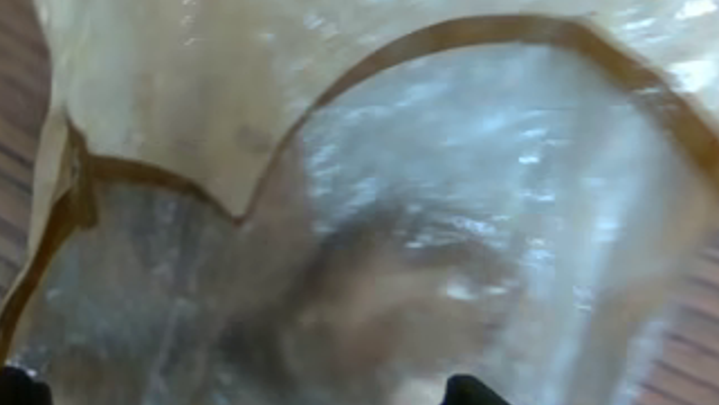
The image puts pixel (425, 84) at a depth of 0.141 metres.
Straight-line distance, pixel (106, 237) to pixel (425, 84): 0.069 metres.
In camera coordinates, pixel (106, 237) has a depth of 0.141 metres.
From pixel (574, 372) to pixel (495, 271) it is 0.027 metres.
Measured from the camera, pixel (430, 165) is 0.143 metres away.
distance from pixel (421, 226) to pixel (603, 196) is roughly 0.035 metres
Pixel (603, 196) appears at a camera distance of 0.148 metres.
